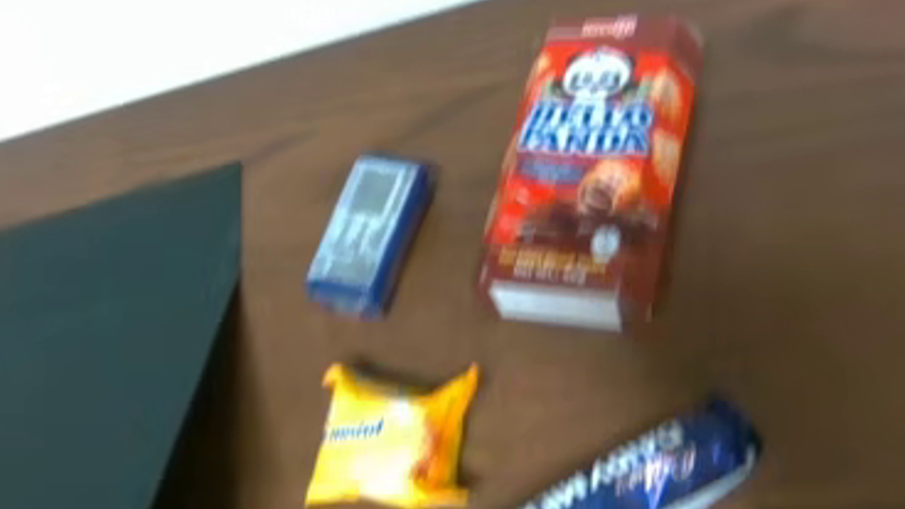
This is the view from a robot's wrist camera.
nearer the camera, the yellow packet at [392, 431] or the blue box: The yellow packet
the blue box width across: 4.0 cm
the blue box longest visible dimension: 8.1 cm
